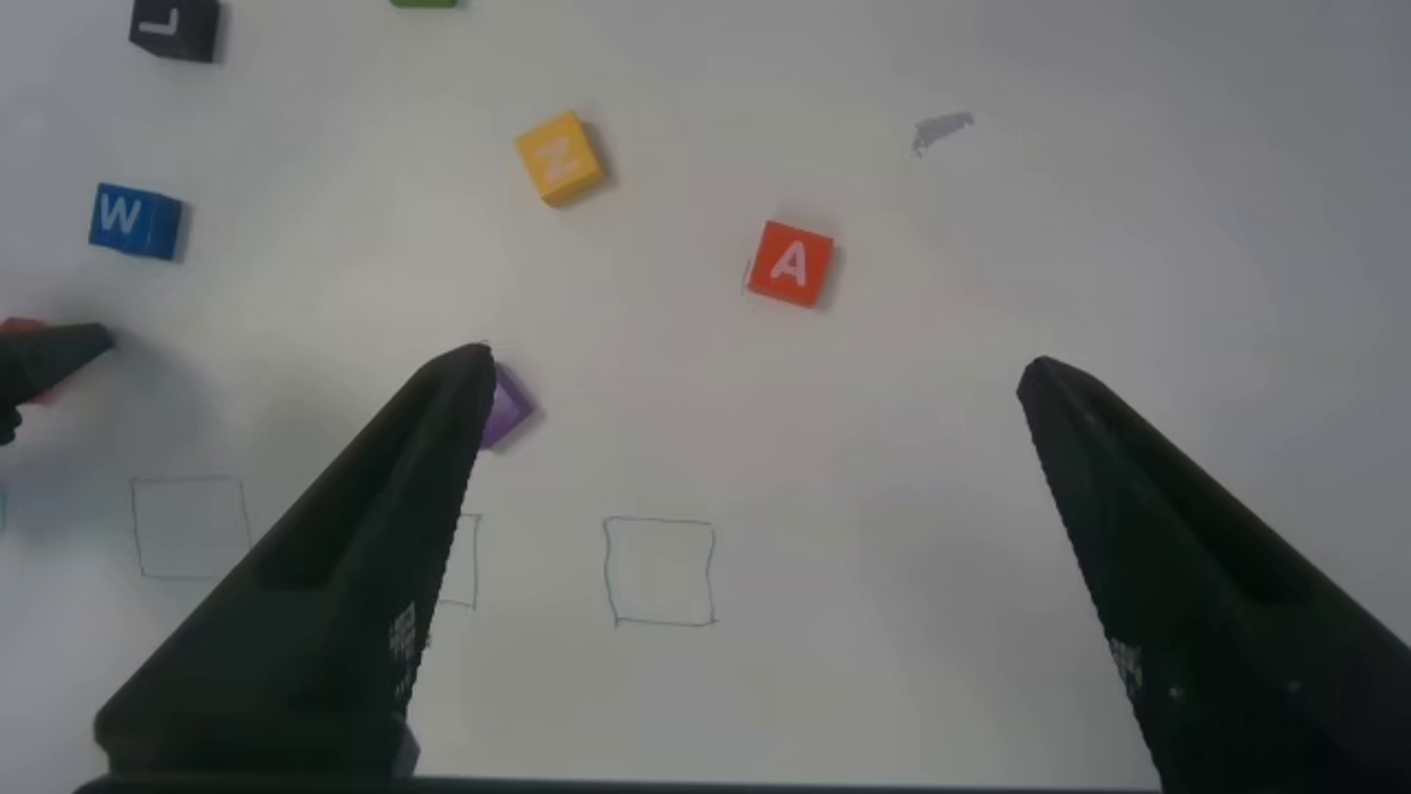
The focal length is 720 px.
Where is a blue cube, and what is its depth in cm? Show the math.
Location: (135, 221)
Opposite edges: (131, 255), (142, 190)
Span in pixels = √((142 - 131)² + (255 - 190)²) = 66 px
Real span ≈ 3.0 cm
Distance from the camera = focal length · real span / span in pixels = 720 · 3.0 / 66 = 32.7 cm
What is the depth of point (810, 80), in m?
0.320
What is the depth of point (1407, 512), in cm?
30.4
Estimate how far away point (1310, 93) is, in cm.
30.6
